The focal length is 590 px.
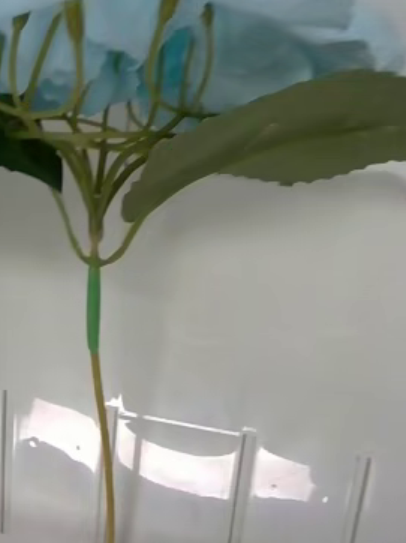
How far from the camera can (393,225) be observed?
0.22 metres

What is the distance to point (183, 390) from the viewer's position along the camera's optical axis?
249 millimetres

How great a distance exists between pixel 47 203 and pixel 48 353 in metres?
0.07

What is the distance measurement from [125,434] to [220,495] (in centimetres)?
5.0

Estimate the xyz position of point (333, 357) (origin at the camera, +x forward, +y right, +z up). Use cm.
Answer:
(23.5, 5.2, -3.4)

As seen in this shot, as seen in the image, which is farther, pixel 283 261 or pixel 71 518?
pixel 71 518

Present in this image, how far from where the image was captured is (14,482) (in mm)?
273

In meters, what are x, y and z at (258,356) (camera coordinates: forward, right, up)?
(0.240, 0.023, -0.035)

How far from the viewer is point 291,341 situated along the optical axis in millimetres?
237

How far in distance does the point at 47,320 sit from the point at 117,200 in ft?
0.20

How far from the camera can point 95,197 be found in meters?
0.23

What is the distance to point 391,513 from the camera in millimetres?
244

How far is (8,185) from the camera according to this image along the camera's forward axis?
0.798 ft

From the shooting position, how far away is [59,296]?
0.25 m

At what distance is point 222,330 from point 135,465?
75 millimetres

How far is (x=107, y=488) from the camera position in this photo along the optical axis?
26.1 cm

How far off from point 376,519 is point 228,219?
140 millimetres

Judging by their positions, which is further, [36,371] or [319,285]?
[36,371]

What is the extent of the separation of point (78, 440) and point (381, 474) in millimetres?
131

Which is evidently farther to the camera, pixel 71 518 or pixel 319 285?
pixel 71 518

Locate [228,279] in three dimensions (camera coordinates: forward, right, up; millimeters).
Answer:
(236, 10, -3)
